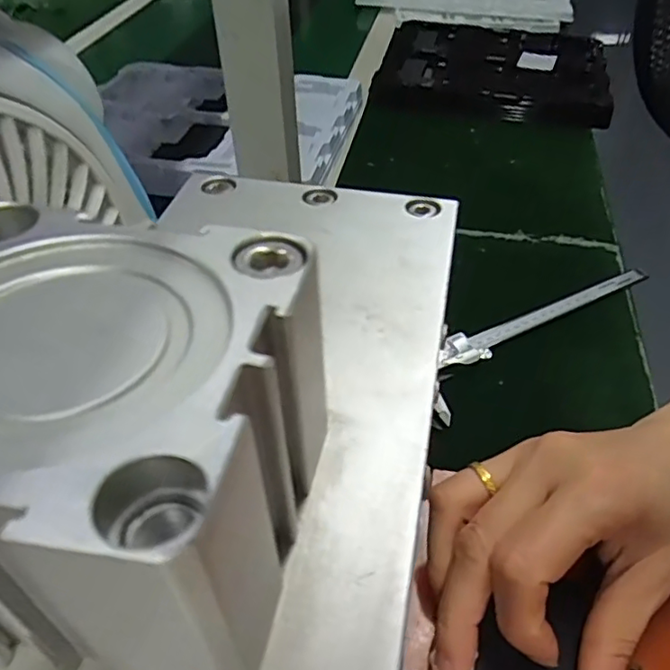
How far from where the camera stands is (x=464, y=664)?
7.51 inches

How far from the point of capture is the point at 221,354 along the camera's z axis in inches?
2.93

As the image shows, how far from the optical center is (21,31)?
1.098 feet

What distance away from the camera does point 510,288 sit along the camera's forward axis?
1.870 feet

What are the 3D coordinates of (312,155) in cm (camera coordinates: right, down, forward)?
(-2.2, -19.2, 68.1)

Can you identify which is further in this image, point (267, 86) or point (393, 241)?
point (267, 86)

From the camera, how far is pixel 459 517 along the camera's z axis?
8.36 inches

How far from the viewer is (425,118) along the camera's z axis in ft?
2.567

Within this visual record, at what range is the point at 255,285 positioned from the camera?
3.27 inches

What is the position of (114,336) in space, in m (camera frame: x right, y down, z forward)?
(-0.027, 0.000, 0.080)

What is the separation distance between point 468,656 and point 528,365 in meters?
0.308

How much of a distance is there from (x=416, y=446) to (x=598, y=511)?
103 millimetres

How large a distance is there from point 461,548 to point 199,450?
0.526 feet

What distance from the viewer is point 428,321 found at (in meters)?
0.138

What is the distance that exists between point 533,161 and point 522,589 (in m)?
0.650

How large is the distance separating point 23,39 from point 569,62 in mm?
768

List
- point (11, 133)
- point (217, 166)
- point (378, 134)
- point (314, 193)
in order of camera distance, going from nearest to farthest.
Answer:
point (314, 193) < point (11, 133) < point (217, 166) < point (378, 134)

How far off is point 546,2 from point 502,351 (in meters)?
0.896

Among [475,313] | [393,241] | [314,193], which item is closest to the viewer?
[393,241]

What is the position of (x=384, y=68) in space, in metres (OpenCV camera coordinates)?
(0.072, -0.365, 0.870)

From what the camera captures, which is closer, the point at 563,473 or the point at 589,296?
the point at 563,473

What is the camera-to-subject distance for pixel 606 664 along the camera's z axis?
187mm

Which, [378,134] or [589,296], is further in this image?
[378,134]
